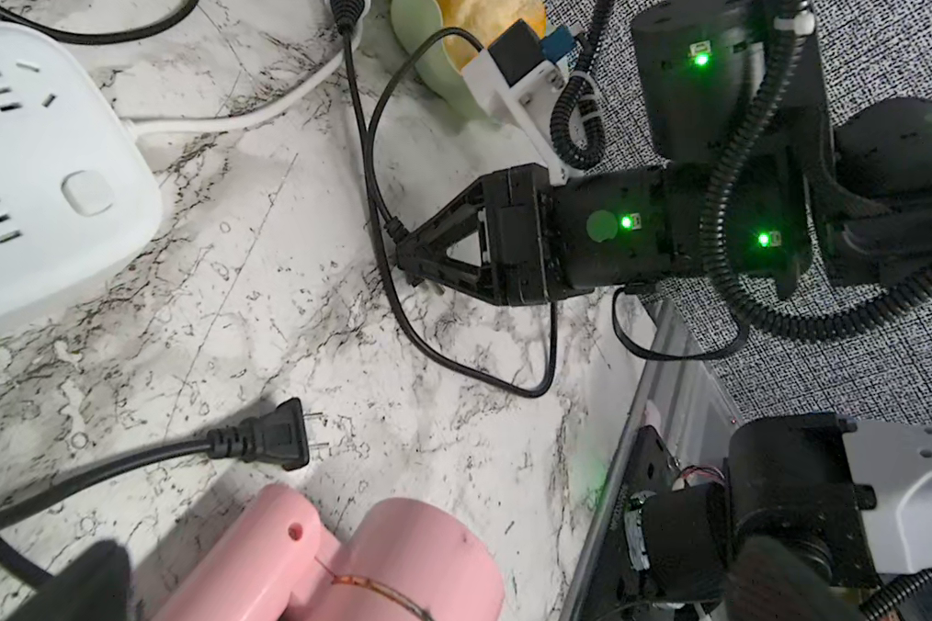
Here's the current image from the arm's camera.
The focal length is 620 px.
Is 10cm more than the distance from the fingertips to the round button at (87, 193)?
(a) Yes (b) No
(b) No
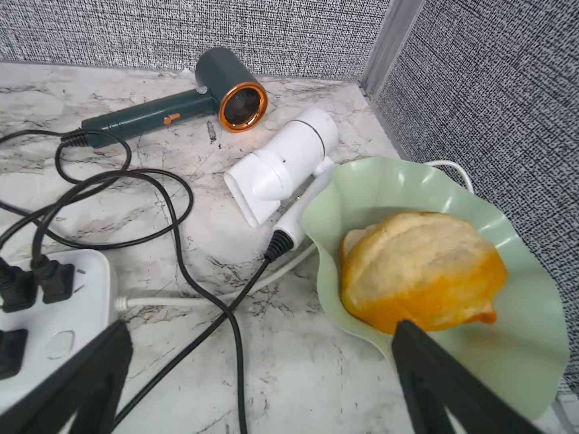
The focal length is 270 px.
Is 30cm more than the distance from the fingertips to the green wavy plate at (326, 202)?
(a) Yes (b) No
(a) Yes
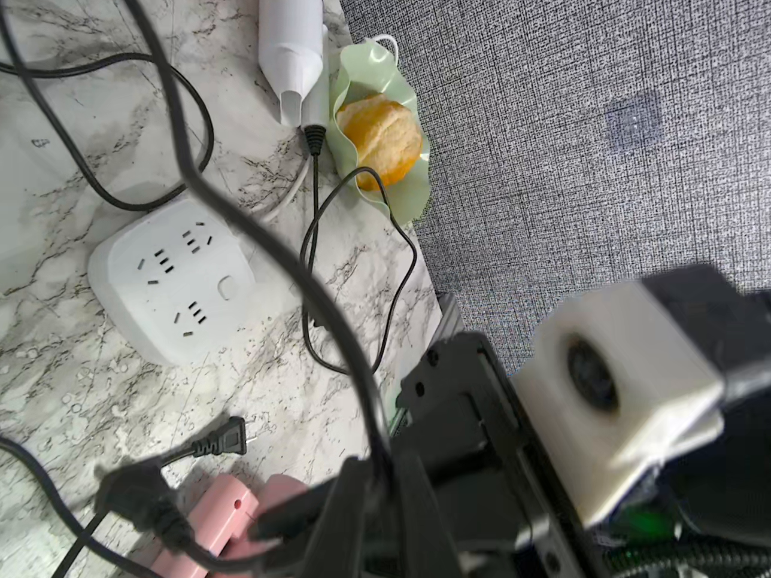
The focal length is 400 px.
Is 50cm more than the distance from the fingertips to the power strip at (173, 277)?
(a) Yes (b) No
(a) Yes
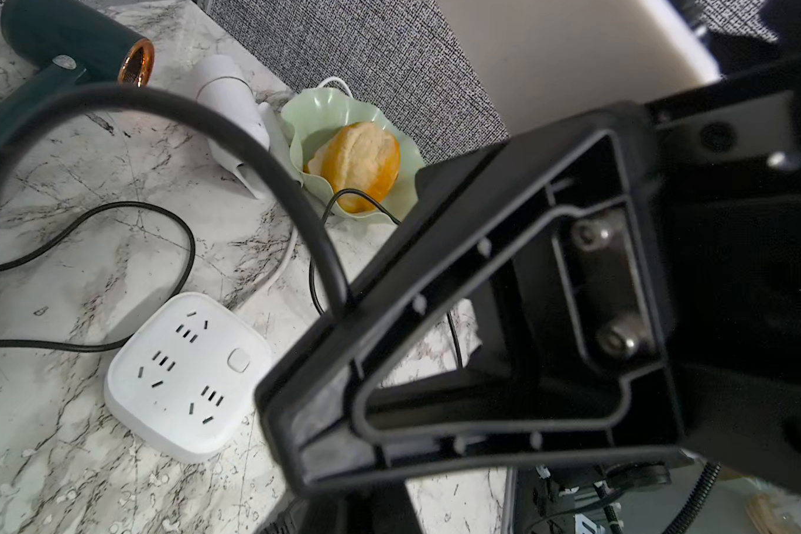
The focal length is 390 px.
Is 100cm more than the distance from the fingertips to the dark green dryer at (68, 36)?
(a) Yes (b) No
(a) Yes
